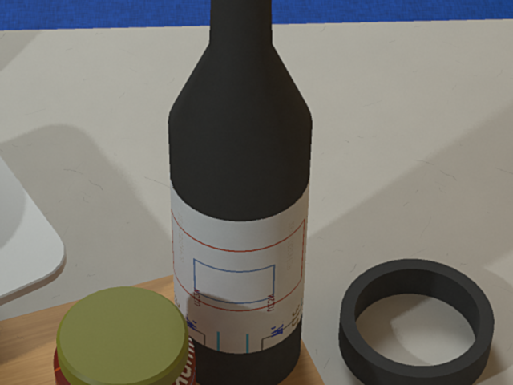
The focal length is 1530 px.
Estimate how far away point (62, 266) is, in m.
0.88
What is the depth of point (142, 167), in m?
1.04
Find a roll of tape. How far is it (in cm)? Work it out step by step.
Pixel: (419, 283)
Edge pixels: (339, 322), (494, 322)
Span in the image = 494 - 339 = 155 px
Real span: about 9.3 cm
Depth = focal length * real span / span in the image = 1530 * 9.3 / 155 = 91.8 cm
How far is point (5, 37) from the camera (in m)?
1.14
